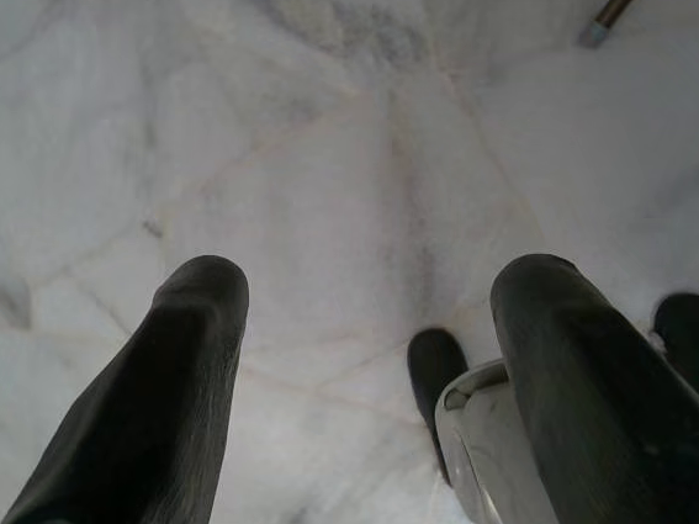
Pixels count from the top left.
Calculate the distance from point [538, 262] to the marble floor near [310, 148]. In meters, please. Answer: 0.551 m
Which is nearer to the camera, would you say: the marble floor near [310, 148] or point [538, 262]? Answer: point [538, 262]
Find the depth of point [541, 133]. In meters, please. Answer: 0.597 m
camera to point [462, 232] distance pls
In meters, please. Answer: 0.608 m
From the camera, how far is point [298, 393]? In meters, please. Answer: 0.626 m
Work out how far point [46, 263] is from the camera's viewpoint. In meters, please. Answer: 0.661 m
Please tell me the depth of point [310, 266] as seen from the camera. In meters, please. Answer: 0.625 m
